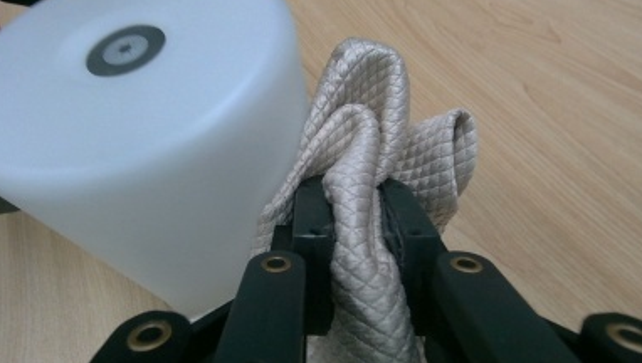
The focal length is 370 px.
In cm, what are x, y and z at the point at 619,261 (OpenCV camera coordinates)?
(13.3, 3.6, 16.2)

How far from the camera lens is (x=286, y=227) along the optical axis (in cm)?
9.0

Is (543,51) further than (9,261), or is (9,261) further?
(543,51)

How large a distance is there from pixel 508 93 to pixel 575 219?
8.8cm

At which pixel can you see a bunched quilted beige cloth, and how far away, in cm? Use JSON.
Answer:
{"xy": [384, 140], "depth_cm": 9.8}

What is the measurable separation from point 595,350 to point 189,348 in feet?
0.200

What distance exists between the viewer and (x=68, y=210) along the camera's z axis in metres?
0.076

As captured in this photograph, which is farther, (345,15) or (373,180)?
(345,15)

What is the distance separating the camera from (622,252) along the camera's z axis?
6.47 inches

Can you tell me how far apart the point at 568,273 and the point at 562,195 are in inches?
1.61

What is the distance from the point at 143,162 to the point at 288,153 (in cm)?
3.3

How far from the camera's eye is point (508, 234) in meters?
0.175

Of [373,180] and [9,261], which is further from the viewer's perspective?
[9,261]

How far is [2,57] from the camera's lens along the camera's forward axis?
0.089 metres

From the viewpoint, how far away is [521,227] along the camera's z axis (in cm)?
17.6

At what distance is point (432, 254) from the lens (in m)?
0.076

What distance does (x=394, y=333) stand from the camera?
74 millimetres

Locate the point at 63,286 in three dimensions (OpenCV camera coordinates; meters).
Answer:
(-0.132, 0.054, 0.185)
